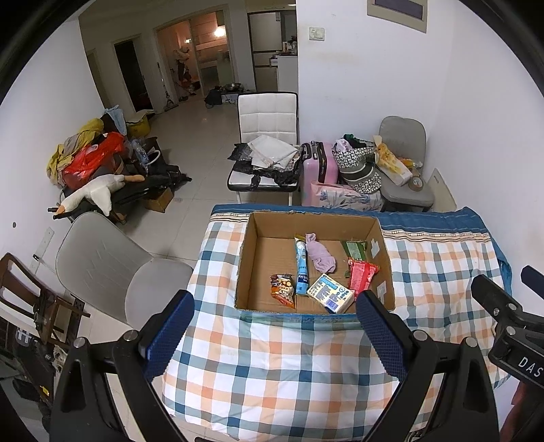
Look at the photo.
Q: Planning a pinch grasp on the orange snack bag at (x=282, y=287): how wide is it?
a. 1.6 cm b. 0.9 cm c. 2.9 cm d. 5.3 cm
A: d.
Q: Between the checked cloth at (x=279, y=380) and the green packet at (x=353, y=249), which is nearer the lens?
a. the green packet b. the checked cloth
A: b.
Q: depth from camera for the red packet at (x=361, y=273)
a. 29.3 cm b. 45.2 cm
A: b.
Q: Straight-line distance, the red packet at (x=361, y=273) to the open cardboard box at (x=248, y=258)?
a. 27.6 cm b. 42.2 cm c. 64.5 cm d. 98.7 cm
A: a.
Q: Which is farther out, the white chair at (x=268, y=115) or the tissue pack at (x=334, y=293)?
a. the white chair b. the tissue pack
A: a.
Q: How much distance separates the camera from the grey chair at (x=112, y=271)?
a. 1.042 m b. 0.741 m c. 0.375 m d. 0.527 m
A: b.
